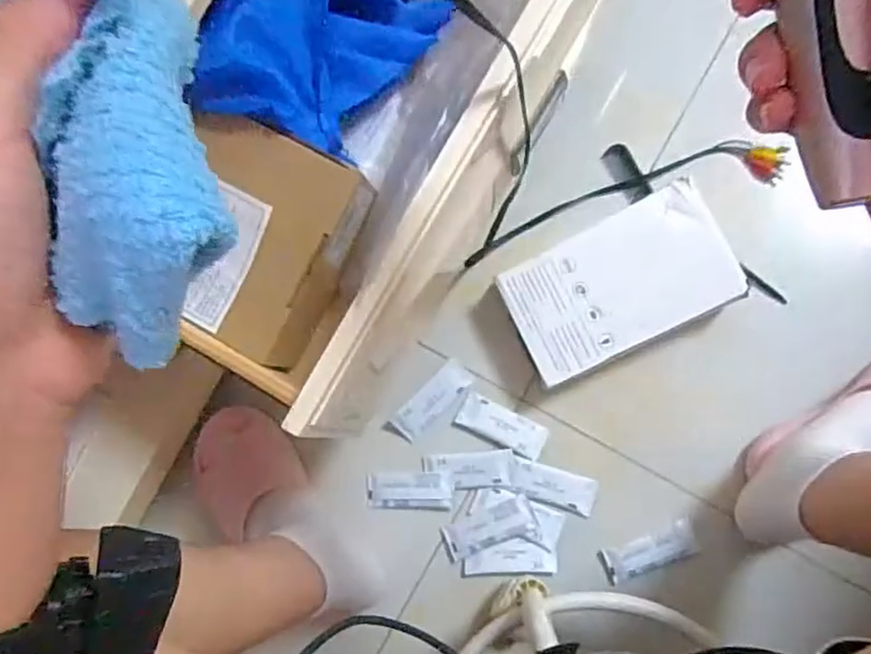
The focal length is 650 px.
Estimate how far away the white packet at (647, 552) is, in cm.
63.4
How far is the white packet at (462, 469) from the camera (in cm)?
66.2
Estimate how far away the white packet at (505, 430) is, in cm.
66.4
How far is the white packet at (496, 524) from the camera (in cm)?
64.8
